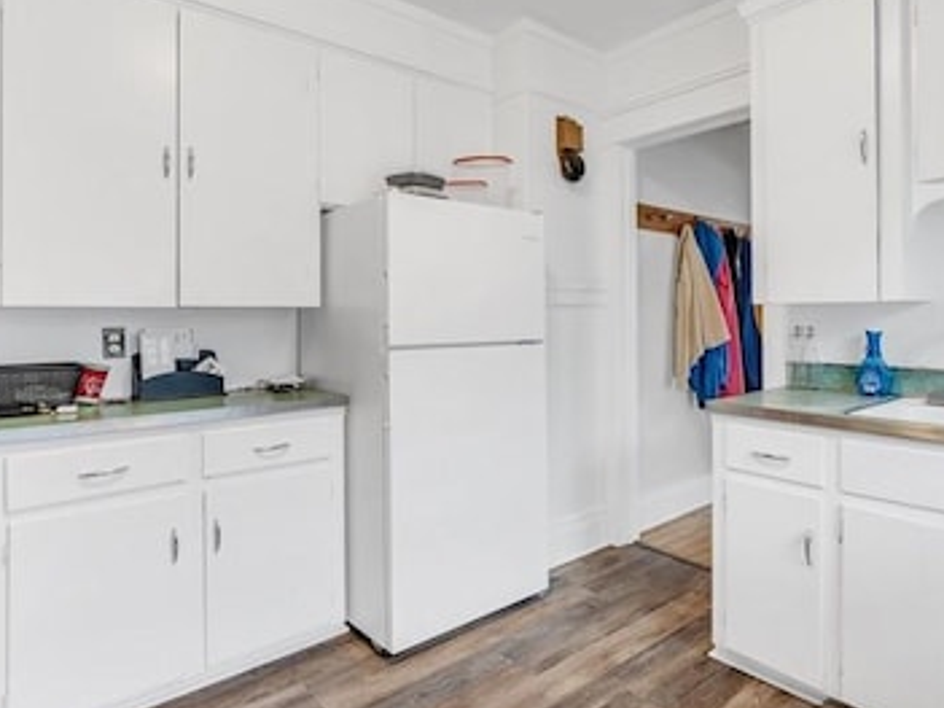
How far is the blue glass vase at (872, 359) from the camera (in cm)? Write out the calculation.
Edge pixels: (874, 328), (873, 398)
True span ~ 25.2 cm
Span in the image = sqrt((874 - 873)**2 + (398 - 328)**2) = 70 px
Focal length ~ 650 px
Distance from the camera = focal length * true span / span in the image = 650 * 25.2 / 70 = 234.0 cm
